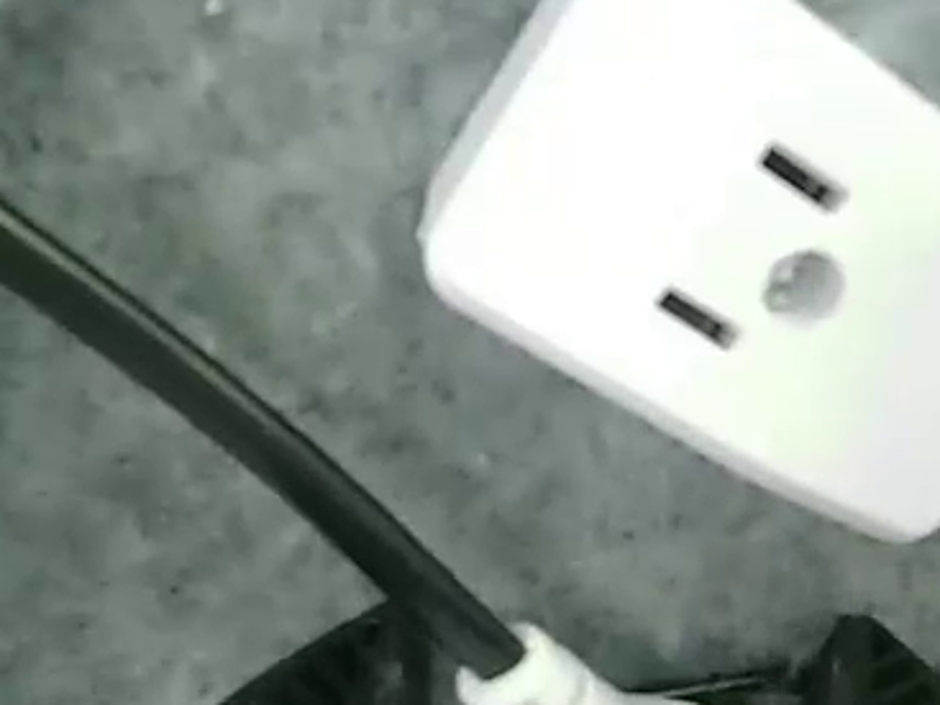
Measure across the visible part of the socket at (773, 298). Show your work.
Actual size ≈ 2.8 cm
Opposite edges: (686, 441), (905, 86)
Apparent size = √((905 - 686)² + (441 - 86)²) = 417 px
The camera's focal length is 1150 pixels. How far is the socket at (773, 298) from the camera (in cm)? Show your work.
Depth = focal length · actual size / apparent size = 1150 · 2.8 / 417 = 7.7 cm
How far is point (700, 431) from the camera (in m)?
0.085
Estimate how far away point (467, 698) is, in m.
0.100
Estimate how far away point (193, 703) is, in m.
0.114
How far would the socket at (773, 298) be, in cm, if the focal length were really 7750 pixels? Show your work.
Depth = focal length · actual size / apparent size = 7750 · 2.8 / 417 = 52.0 cm
